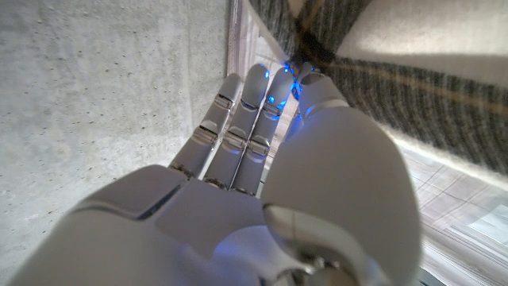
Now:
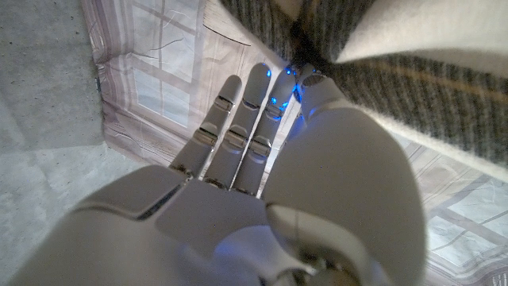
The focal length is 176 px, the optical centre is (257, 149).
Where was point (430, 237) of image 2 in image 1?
[499, 228]
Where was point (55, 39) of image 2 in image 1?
[212, 77]
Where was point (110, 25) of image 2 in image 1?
[240, 67]
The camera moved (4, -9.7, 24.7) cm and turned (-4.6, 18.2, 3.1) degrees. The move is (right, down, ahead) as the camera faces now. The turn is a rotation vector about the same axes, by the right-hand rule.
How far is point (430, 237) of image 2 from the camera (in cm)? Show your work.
In image 1: (499, 228)
Lens distortion: small, but non-square pixels can throw off triangulation
Depth by eye ≈ 49.9 cm
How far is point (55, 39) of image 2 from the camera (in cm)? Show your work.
In image 1: (212, 77)
Lens distortion: small, but non-square pixels can throw off triangulation
Depth by eye ≈ 44.9 cm
